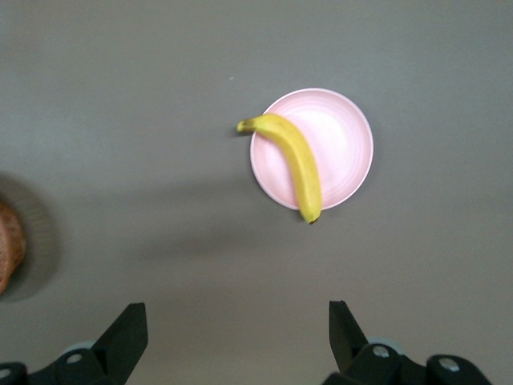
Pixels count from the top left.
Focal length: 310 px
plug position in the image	Can't see any plug.
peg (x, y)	Not visible.
